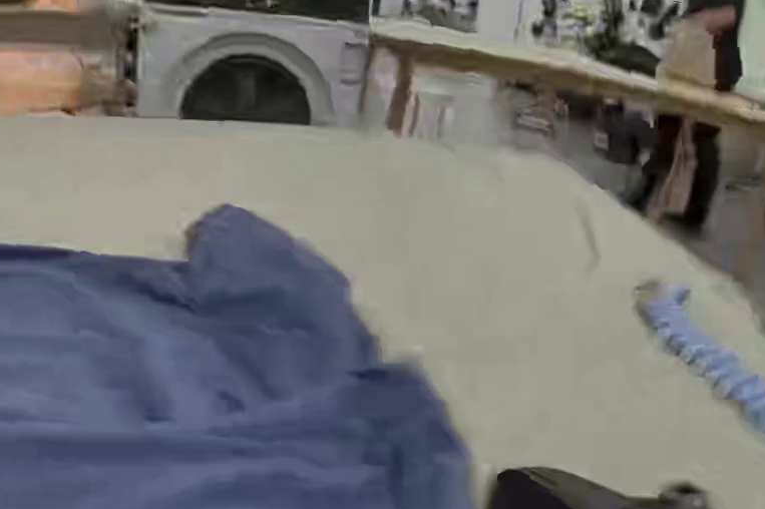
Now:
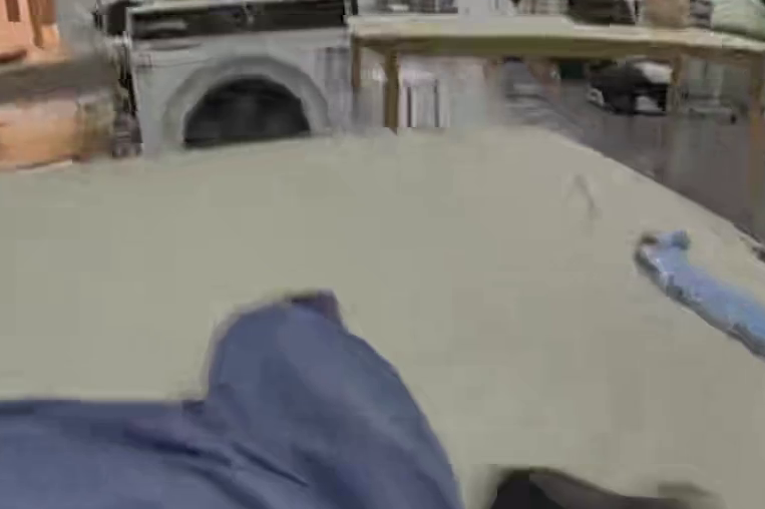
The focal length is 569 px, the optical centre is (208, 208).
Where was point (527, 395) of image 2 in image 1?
[508, 431]
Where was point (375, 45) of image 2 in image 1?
[392, 48]
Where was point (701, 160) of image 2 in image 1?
[695, 222]
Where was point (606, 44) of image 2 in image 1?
[623, 88]
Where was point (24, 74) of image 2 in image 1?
[29, 18]
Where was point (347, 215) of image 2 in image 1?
[337, 208]
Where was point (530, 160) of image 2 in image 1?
[535, 187]
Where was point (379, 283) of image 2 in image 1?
[362, 283]
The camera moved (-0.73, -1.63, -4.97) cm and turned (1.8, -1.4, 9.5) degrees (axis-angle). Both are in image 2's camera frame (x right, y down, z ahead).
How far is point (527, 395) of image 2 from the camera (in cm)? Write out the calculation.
Match in image 1: (508, 431)
Lens distortion: too large to triangulate
Depth ≈ 37.9 cm
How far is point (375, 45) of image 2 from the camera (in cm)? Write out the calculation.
Match in image 1: (392, 48)
Lens distortion: too large to triangulate
Depth ≈ 140.4 cm
